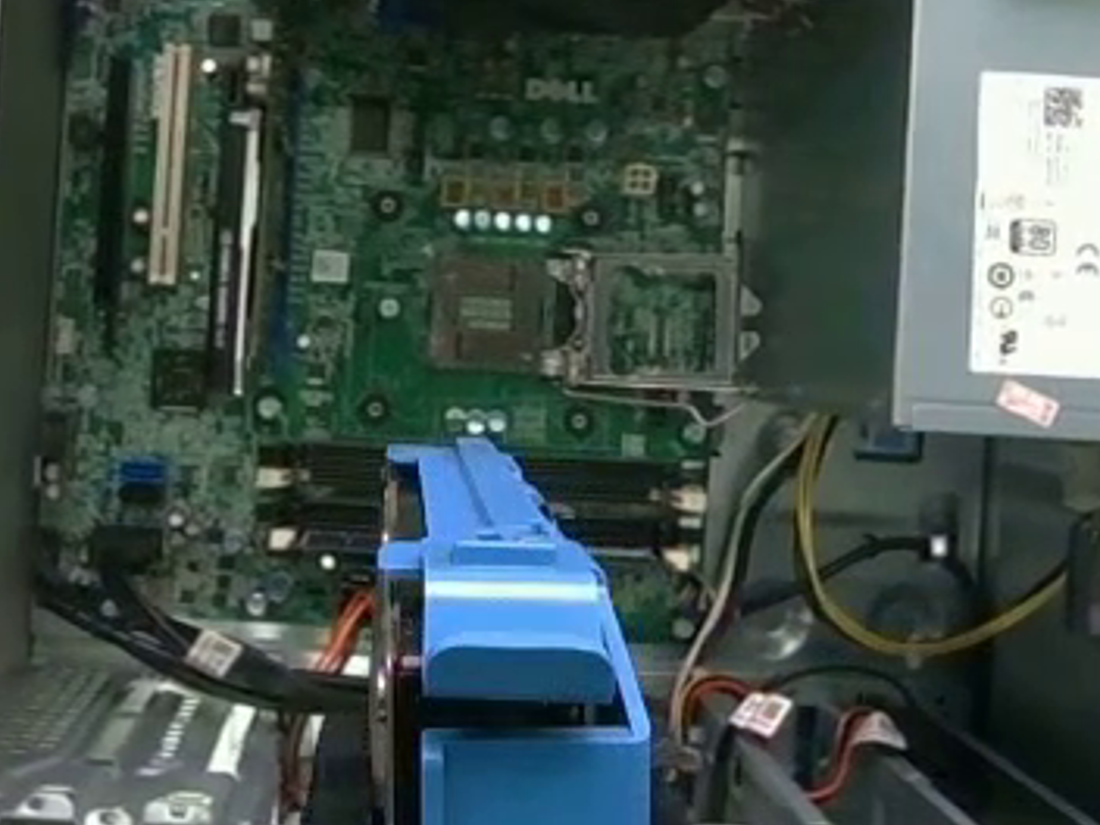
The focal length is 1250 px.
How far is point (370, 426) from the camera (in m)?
0.454
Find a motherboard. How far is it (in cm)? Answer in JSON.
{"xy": [354, 226], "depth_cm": 45.6}
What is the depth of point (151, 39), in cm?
45.5
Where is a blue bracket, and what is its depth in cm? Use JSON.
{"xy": [532, 810], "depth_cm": 11.4}
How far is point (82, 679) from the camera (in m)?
0.430
